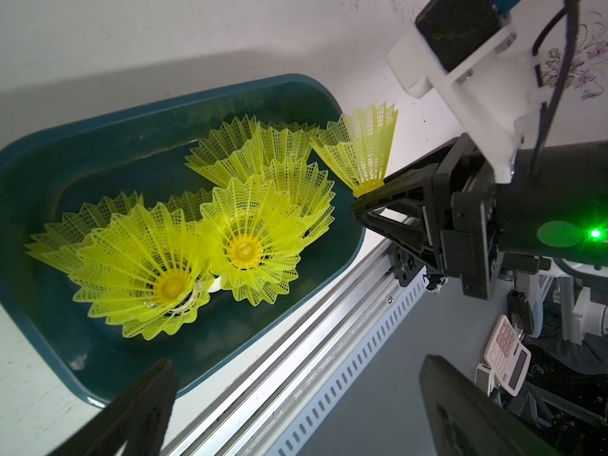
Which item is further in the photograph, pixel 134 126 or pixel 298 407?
pixel 298 407

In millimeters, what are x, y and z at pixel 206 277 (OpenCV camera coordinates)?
(-66, 31, 173)

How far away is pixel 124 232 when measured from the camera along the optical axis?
150mm

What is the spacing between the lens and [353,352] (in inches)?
13.86

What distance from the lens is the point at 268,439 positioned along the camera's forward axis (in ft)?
0.95

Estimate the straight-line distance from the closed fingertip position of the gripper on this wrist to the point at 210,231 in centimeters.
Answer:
10.3

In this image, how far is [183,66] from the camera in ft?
0.68

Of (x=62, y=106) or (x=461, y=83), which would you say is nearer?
(x=461, y=83)

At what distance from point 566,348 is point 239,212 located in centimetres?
148.5

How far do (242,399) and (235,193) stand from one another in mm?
214

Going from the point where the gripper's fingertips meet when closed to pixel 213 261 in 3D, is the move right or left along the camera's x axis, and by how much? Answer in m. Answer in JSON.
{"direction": "left", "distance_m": 0.060}

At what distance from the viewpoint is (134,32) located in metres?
0.19

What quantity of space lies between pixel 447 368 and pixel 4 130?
26.5cm

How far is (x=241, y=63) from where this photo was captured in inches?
9.19

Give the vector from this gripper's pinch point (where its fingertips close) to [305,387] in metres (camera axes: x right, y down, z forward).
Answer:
(0.002, 0.132, 0.216)

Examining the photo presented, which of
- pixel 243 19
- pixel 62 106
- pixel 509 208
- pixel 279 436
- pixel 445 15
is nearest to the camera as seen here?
pixel 445 15

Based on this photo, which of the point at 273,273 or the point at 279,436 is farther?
the point at 279,436

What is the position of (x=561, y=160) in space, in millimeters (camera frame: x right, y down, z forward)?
(131, -32, 131)

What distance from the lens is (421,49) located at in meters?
0.13

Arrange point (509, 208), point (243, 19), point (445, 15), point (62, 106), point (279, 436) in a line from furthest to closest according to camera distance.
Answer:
point (279, 436) > point (243, 19) > point (62, 106) > point (509, 208) > point (445, 15)

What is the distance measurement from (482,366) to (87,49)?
79.7 cm

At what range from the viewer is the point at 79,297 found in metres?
0.14

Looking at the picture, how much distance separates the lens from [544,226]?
13.4cm

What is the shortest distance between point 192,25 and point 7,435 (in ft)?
1.01

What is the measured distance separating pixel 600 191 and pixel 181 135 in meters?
0.26

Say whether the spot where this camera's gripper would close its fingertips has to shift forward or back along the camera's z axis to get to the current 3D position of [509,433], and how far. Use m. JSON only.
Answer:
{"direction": "back", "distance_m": 0.034}

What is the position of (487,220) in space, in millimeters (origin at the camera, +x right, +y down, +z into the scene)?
(96, -4, 135)
